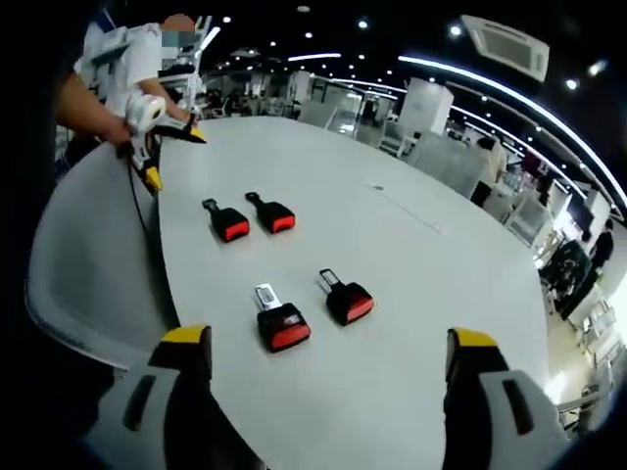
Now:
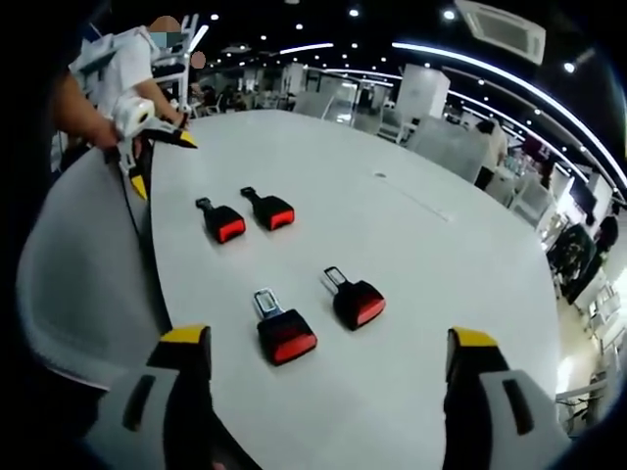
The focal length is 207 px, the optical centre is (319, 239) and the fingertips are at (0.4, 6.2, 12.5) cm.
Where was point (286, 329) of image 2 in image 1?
[283, 319]
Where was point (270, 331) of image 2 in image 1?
[269, 321]
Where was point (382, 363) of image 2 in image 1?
[370, 357]
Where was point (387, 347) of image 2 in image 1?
[375, 343]
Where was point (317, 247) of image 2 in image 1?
[315, 250]
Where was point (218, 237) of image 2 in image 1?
[224, 236]
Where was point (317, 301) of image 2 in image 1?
[312, 298]
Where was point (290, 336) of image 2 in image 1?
[286, 326]
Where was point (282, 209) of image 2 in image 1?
[284, 214]
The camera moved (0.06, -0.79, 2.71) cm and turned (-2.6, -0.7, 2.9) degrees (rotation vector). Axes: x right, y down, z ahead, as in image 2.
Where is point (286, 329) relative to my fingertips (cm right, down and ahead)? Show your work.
In image 1: (283, 319)
Lens distortion: small
Corrected for the turn = (283, 319) rotated by (2.6, 0.7, -2.9) degrees = (290, 310)
Parallax in y = 310 − 329 = -19 px
Pixels from centre = 310 − 239 = 71 px
Depth = (focal length × move down − pixels from centre × move ahead) ÷ parallax = (207 × (-0.79) − 71 × 2.71) ÷ (-19) = (-163.53 − 192.41) ÷ (-19) = -355.94 ÷ (-19) = 18.7 cm
Right of the camera ≈ -3.3 cm
Down from the camera ≈ 8.7 cm
From the fingertips = (right, down, depth) − fingertips = (-3.3, 8.7, 18.7) − (0.4, 6.2, 12.5) = (-3.7, 2.5, 6.2) cm
Between the fingers? no
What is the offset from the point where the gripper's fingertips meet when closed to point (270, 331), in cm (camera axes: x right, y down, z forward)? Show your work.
In image 1: (269, 321)
Lens distortion: small
Corrected for the turn = (269, 321) rotated by (2.6, 0.7, -2.9) degrees = (276, 312)
Parallax in y = 312 − 331 = -19 px
Pixels from centre = 312 − 239 = 73 px
Depth = (focal length × move down − pixels from centre × move ahead) ÷ parallax = (207 × (-0.79) − 73 × 2.71) ÷ (-19) = (-163.53 − 197.83) ÷ (-19) = -361.36 ÷ (-19) = 19.0 cm
Right of the camera ≈ -5.0 cm
Down from the camera ≈ 9.3 cm
From the fingertips = (right, down, depth) − fingertips = (-5.0, 9.3, 19.0) − (0.4, 6.2, 12.5) = (-5.4, 3.1, 6.5) cm
Between the fingers? no
